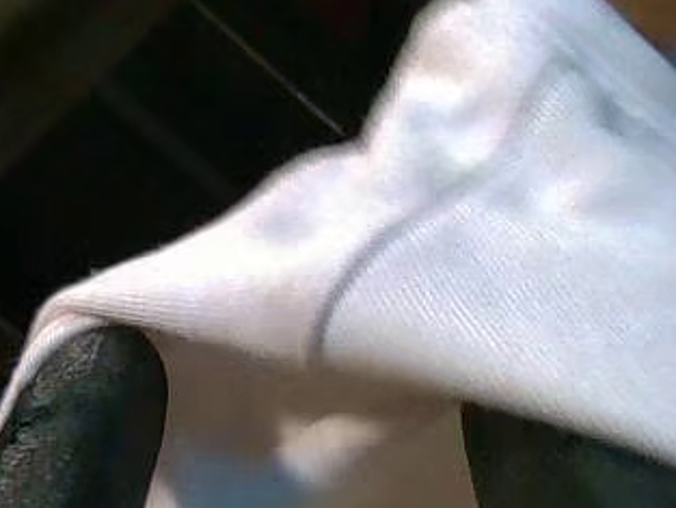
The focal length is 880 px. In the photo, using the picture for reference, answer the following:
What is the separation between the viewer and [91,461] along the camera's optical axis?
0.226ft

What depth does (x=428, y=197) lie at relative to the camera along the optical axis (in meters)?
0.09

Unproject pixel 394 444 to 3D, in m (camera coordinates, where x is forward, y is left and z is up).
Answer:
(0.097, -0.006, -0.021)

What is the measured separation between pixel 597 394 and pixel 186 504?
56 mm

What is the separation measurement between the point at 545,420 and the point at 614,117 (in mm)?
41

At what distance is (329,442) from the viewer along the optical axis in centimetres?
10.1

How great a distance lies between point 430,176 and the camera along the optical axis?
93 millimetres

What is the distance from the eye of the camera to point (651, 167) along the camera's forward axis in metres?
0.09

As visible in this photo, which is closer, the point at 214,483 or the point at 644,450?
the point at 644,450

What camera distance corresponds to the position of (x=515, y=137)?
9.4 cm

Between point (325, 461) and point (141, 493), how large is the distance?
2.6 centimetres

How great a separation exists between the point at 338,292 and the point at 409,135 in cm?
2.7

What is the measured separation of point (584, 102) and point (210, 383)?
2.02 inches

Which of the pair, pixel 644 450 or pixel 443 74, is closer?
pixel 644 450

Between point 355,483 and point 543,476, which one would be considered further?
point 355,483

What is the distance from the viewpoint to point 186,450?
10.5 cm

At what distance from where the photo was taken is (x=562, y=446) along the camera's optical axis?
0.235 ft

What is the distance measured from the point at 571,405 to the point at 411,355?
0.01 metres

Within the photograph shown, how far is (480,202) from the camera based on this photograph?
87 millimetres

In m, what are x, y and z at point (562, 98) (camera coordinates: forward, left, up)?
(0.097, -0.024, 0.016)

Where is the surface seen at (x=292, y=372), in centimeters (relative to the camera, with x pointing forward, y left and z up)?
(9.3, 0.5, -1.3)
